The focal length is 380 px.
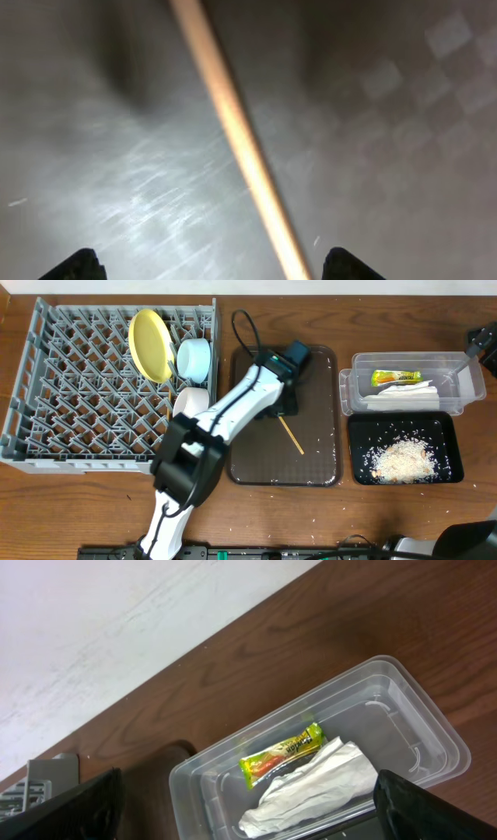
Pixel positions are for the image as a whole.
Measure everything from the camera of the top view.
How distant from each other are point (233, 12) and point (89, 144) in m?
0.067

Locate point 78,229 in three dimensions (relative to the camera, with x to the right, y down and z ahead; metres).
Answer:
(-0.066, 0.035, 0.139)

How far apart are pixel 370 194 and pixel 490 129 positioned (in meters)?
0.048

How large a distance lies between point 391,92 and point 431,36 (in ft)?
0.070

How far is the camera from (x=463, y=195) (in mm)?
153

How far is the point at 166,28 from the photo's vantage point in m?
0.117

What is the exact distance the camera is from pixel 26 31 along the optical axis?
0.112 metres

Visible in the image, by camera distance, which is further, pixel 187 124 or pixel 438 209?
pixel 438 209

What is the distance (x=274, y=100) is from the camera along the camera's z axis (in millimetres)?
130

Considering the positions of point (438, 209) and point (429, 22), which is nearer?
point (429, 22)

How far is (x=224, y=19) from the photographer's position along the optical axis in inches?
4.65

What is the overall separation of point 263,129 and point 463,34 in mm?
72

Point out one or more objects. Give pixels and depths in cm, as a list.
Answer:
- wooden chopstick (227, 116): 13.0 cm

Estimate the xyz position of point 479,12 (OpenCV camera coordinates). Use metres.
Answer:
(0.074, -0.041, 0.128)

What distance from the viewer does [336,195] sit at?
0.147 m

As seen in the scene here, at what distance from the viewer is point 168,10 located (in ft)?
0.377

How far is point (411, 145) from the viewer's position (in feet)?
0.468

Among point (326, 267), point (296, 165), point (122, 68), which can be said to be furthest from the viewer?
point (296, 165)
